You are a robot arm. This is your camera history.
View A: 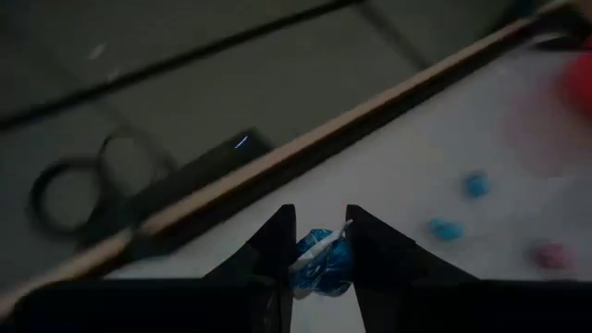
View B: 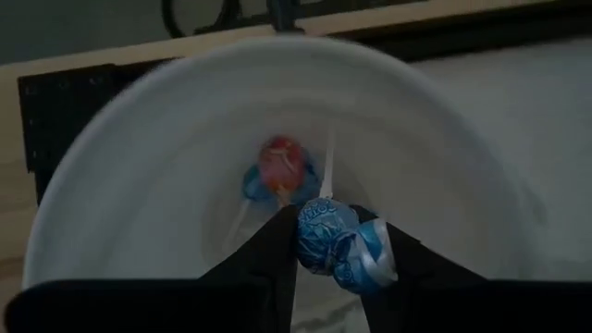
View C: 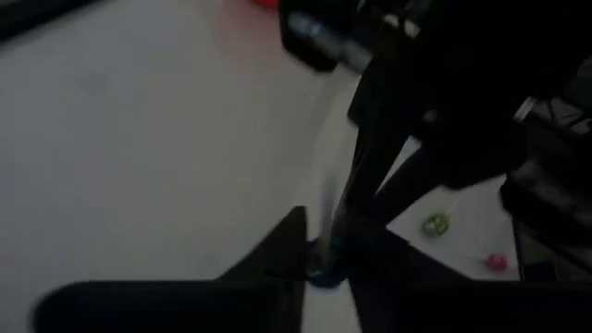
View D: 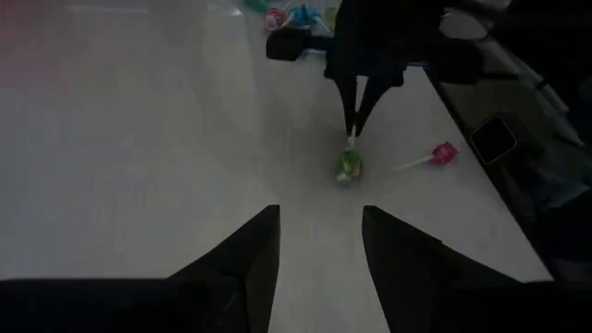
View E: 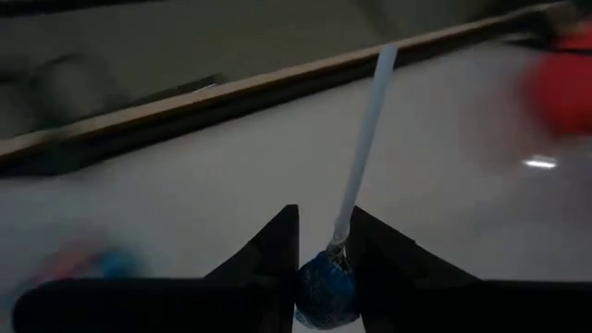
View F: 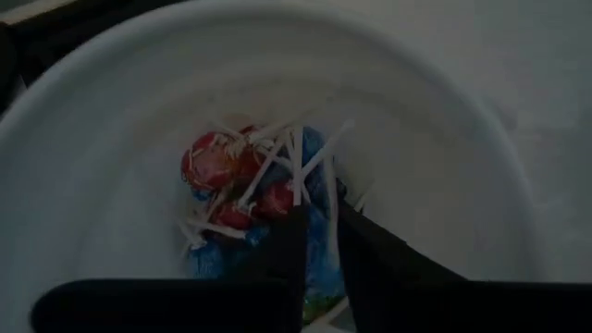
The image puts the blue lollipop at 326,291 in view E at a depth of 3.2 in.
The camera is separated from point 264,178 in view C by 14.1 in.
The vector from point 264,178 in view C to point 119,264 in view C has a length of 6.6 in.
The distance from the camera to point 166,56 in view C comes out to 15.9 in.
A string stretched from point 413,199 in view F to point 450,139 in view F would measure 1.8 in.
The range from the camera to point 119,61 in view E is 45.8 in.
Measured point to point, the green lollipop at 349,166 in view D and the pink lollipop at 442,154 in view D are 4.5 in apart.
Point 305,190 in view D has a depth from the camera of 11.1 in.
